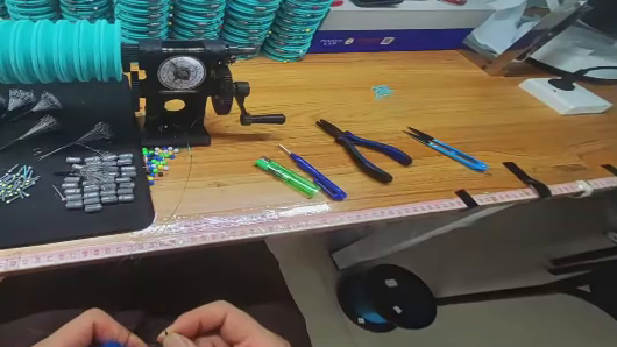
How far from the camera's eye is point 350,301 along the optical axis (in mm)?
1250

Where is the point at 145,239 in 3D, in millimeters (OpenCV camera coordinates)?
(-154, 86, 364)

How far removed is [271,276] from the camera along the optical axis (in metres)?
0.62

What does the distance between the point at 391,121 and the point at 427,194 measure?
14.3cm

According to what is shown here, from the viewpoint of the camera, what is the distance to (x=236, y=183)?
43.6 centimetres

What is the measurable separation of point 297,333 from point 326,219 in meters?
0.23

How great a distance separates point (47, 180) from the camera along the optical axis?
1.137 feet

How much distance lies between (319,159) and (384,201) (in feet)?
0.29

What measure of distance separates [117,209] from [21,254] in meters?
0.10

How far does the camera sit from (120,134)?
0.41 m

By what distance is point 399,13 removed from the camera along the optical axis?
2.070 ft

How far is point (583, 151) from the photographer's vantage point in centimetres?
69.7

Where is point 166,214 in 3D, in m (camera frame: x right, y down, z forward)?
(-0.143, 0.059, 0.386)

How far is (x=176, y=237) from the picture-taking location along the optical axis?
37.9 centimetres

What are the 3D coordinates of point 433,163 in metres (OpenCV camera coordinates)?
(0.151, -0.025, 0.563)

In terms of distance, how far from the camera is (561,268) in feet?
5.49
